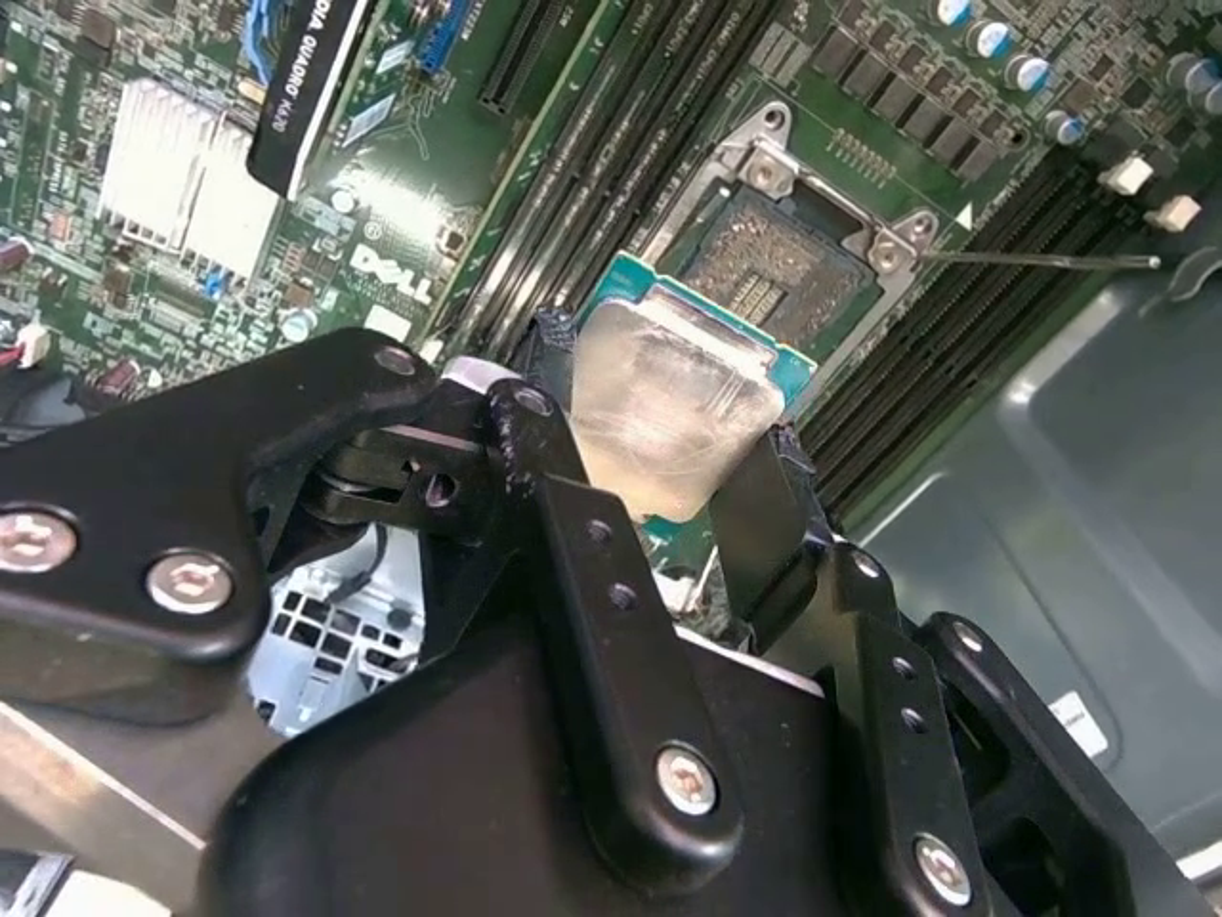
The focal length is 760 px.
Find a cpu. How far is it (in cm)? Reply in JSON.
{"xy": [671, 398], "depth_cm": 14.5}
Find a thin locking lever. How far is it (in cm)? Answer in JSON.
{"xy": [1041, 258], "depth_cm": 22.6}
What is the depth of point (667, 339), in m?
0.139
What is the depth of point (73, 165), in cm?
21.5
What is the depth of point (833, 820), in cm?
7.4
